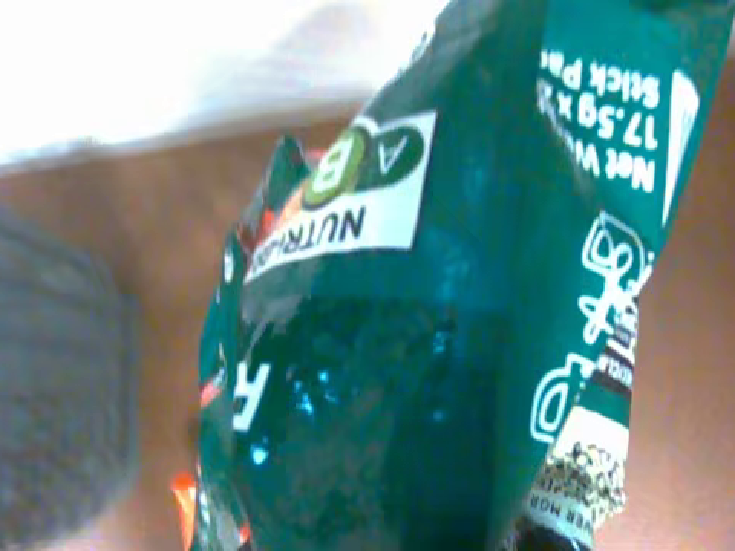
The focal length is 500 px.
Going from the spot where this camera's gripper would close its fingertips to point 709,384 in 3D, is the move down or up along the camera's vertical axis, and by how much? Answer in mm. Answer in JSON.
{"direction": "down", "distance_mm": 42}

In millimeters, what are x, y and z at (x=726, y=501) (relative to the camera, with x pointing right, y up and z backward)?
(238, -150, -321)

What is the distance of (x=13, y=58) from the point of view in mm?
404

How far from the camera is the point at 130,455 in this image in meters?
0.426

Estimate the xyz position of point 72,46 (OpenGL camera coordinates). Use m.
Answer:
(-0.235, 0.183, -0.398)

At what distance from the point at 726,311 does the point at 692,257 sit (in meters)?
0.044

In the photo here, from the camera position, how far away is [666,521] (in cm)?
6.1

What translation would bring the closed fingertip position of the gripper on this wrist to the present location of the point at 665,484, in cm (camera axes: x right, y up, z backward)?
(20.1, -10.8, -23.6)

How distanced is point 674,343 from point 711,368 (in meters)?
0.028

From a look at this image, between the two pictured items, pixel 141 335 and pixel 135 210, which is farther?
pixel 135 210

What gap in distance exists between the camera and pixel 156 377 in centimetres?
44.3

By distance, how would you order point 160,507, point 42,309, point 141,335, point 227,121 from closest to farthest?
1. point 160,507
2. point 42,309
3. point 141,335
4. point 227,121

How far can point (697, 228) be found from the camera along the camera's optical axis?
1.199 feet

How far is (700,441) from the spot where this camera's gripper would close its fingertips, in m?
0.338

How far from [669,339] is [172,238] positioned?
0.429 m

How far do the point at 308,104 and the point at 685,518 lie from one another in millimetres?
447

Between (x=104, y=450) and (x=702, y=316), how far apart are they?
1.525 feet

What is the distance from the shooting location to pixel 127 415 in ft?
1.424

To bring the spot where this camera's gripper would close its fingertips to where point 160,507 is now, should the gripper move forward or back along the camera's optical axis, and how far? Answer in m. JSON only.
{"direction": "back", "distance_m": 0.019}

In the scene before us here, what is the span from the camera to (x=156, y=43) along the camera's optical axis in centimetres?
40.1

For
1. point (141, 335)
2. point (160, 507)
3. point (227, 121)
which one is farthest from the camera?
point (227, 121)

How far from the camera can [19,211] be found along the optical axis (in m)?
0.527

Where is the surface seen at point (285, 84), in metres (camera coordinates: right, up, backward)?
(-0.075, 0.177, -0.461)

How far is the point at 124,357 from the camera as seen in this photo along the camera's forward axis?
44.5 centimetres

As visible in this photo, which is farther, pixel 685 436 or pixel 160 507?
pixel 685 436

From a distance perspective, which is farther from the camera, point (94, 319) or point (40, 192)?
point (40, 192)

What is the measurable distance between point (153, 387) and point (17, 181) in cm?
29.0
